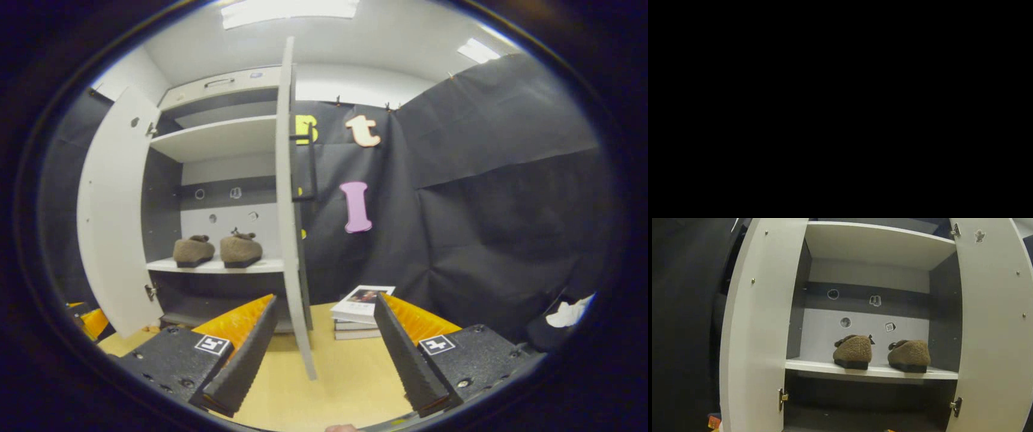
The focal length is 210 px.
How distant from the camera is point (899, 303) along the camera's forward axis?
0.787 metres

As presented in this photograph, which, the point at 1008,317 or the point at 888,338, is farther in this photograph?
the point at 888,338

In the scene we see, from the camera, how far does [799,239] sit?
48.4 cm

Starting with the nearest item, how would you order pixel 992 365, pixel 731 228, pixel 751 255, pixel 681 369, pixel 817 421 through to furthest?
pixel 751 255 → pixel 992 365 → pixel 817 421 → pixel 681 369 → pixel 731 228

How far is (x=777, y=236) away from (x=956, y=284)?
20.52 inches

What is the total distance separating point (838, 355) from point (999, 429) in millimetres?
421

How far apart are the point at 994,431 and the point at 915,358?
0.266 metres

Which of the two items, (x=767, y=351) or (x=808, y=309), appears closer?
(x=767, y=351)

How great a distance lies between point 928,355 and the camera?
439 mm

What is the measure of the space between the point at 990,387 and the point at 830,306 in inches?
24.32

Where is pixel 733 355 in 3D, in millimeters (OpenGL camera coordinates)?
(-143, -42, -233)

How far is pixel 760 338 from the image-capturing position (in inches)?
12.58

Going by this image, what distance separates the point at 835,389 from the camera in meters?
0.674

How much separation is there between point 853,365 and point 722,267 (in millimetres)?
1004

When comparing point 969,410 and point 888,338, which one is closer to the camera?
point 969,410

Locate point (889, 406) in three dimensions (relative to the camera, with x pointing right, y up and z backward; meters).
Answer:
(0.177, -0.340, -0.676)

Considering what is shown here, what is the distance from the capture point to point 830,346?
76.5 cm

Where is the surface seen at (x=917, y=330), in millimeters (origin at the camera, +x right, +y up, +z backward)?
(306, -19, -783)

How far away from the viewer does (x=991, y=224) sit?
320mm

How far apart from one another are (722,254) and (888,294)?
0.958 meters

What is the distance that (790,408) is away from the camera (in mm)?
591

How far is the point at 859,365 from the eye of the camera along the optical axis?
0.452 m

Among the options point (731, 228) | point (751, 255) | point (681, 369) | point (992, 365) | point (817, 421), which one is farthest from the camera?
point (731, 228)
